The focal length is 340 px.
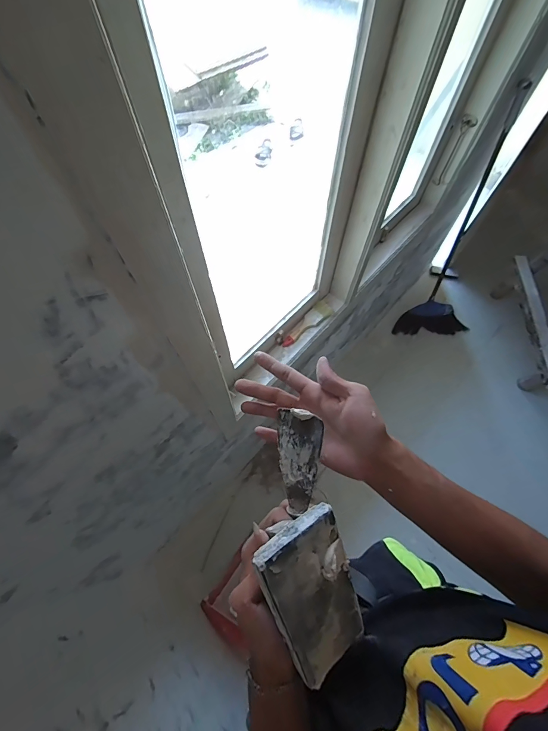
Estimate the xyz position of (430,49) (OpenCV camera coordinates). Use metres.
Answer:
(0.226, -0.456, 0.490)

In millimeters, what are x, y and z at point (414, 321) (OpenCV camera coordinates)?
(697, -220, 1686)

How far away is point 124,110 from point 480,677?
447 millimetres

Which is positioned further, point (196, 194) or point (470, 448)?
point (196, 194)

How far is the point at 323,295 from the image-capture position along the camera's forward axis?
103.9 centimetres

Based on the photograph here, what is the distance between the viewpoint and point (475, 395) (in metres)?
1.644

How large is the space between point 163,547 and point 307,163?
2209 millimetres

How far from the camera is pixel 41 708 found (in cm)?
48.9

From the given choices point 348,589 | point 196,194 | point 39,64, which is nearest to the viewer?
point 39,64

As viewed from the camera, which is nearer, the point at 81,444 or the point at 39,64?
the point at 39,64

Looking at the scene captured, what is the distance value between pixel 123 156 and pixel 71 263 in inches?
3.36

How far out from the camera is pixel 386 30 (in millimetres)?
499

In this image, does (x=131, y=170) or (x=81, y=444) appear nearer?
(x=131, y=170)

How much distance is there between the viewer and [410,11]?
0.473 m

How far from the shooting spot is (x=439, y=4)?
1.479ft

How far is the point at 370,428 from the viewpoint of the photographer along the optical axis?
344 millimetres

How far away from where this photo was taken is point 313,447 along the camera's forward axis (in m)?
0.303

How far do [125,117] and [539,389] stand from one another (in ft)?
6.140

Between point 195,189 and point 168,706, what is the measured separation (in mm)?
2291

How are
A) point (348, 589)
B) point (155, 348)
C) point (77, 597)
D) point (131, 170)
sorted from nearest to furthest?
1. point (131, 170)
2. point (348, 589)
3. point (155, 348)
4. point (77, 597)

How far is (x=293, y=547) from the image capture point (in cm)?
25.8

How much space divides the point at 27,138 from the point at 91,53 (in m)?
0.059

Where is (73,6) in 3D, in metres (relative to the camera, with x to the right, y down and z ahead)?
(-0.102, -0.182, 0.172)
